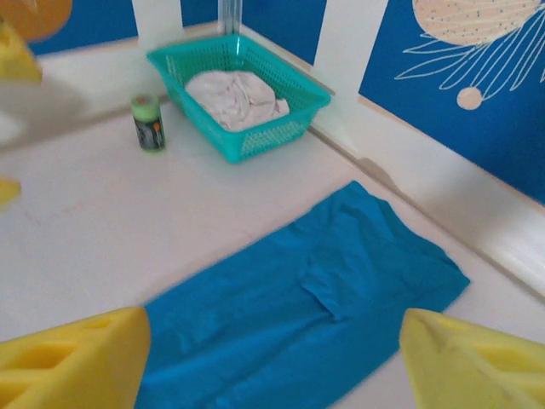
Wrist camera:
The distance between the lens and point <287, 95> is 771 mm.
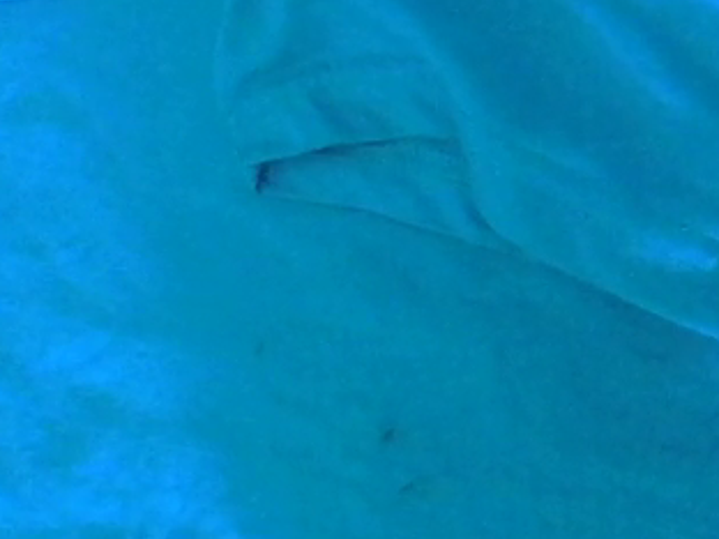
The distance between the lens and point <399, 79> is 231 mm.
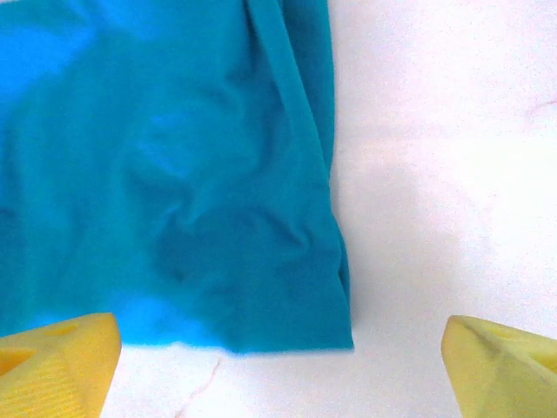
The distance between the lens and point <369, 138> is 166 mm.
